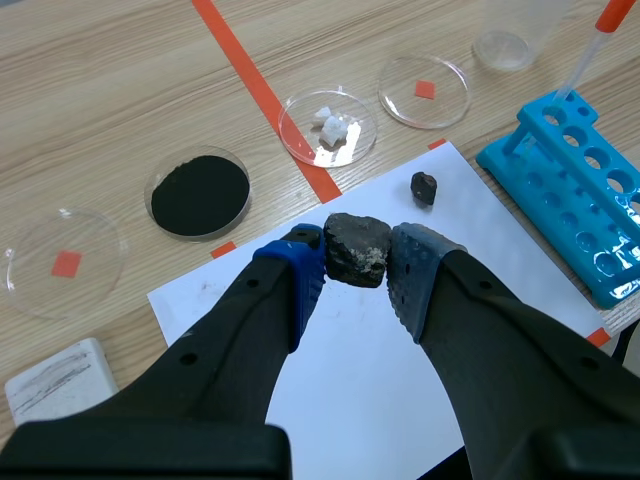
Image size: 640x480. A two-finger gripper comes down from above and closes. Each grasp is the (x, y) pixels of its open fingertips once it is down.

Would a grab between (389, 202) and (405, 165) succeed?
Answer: No

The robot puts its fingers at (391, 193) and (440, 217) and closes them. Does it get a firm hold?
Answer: No

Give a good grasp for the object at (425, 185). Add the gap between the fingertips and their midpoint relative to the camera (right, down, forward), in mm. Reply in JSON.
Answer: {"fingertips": [[396, 182], [446, 203]], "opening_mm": 46, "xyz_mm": [85, -47, 342]}

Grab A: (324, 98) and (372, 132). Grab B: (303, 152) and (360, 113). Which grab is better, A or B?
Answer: B

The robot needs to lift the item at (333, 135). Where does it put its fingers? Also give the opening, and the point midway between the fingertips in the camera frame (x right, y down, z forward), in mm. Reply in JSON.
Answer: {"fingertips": [[306, 111], [352, 148]], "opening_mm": 60, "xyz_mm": [5, -110, 369]}

